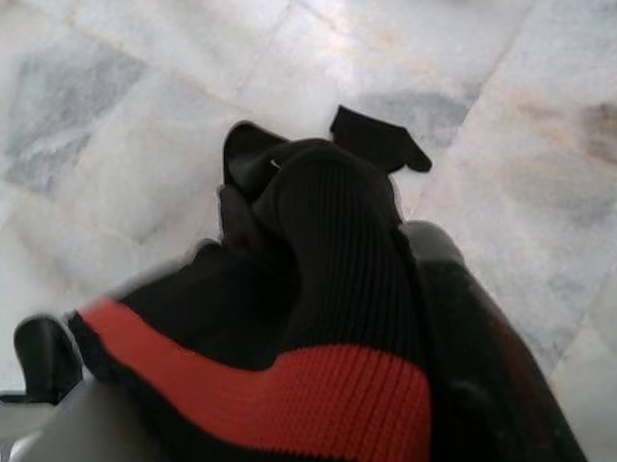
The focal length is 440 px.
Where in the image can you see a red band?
(327, 398)

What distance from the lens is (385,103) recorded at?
0.65 m

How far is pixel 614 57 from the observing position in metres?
0.69

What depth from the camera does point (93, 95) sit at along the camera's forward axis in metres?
0.64

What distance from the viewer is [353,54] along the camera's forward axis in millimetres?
652

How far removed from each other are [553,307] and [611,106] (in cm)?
33.5

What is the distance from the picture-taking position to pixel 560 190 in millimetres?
687

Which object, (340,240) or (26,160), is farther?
(26,160)

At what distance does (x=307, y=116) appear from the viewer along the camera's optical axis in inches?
25.36

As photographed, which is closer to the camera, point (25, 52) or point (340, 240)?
point (340, 240)

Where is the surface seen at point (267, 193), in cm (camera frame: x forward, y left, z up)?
(10.3, 0.9, 0.9)

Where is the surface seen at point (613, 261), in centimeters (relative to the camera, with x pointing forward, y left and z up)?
(68.9, -48.6, -4.8)

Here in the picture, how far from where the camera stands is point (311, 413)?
2.54 inches

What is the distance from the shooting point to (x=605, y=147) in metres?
0.69

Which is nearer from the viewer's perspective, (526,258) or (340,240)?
(340,240)

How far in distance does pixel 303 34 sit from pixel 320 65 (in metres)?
0.05

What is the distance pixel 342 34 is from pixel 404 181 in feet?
0.78

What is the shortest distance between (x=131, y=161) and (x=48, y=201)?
0.13 meters
